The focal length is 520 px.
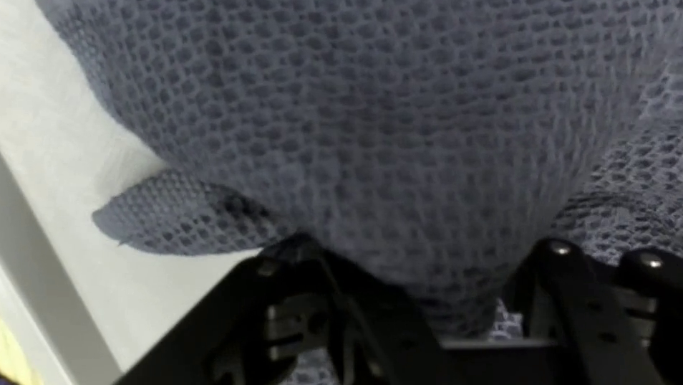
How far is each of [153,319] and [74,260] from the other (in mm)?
38

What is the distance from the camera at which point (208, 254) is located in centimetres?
17.5

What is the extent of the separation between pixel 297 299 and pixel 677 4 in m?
0.123

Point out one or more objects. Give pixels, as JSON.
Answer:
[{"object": "cloth", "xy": [379, 82]}]

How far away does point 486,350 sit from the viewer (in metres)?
0.094

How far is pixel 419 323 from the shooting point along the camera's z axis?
95 mm

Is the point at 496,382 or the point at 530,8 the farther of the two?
the point at 530,8

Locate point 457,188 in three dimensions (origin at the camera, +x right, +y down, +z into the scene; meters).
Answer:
(0.025, -0.001, 0.114)

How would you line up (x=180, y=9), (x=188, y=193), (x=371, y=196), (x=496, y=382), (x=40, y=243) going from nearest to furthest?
1. (x=496, y=382)
2. (x=371, y=196)
3. (x=180, y=9)
4. (x=188, y=193)
5. (x=40, y=243)

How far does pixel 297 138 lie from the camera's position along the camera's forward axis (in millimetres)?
120

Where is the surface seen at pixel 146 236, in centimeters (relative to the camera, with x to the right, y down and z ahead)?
(-6.5, 1.5, 17.4)

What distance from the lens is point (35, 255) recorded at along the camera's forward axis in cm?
18.4

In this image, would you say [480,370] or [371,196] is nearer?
[480,370]

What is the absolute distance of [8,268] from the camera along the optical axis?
0.177 meters

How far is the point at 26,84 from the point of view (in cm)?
16.2

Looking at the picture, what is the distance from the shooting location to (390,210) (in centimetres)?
11.1

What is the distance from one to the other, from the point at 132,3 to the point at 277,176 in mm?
65
